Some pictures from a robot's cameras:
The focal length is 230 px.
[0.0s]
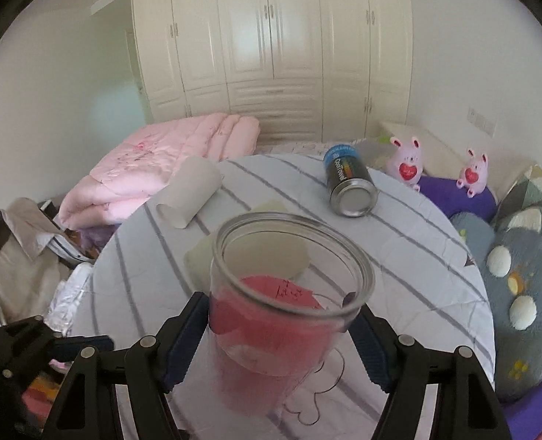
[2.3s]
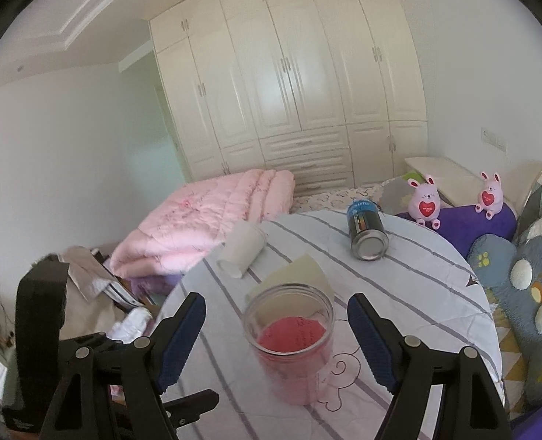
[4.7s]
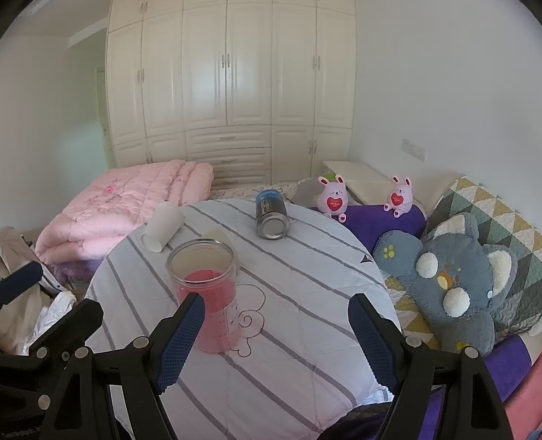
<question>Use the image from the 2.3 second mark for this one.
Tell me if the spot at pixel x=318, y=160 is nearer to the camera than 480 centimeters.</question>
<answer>yes</answer>
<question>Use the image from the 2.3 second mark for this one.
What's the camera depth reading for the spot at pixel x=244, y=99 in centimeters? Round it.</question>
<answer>181 centimeters</answer>
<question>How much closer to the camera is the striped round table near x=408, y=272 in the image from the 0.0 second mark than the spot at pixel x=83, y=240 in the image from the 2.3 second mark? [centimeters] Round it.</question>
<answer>166 centimeters</answer>
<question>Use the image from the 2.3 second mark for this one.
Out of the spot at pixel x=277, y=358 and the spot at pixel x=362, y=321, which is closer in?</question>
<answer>the spot at pixel x=362, y=321</answer>
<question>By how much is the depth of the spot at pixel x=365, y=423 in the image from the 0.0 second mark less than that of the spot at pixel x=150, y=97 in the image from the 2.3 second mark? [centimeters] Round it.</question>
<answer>275 centimeters</answer>
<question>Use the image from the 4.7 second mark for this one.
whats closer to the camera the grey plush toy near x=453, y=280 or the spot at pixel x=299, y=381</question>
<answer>the spot at pixel x=299, y=381</answer>
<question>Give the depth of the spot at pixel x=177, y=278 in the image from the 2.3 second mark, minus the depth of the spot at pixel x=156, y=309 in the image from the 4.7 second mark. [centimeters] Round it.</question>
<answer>77 centimeters</answer>
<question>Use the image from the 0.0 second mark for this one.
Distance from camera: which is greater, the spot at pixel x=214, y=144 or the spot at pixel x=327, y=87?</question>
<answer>the spot at pixel x=327, y=87</answer>
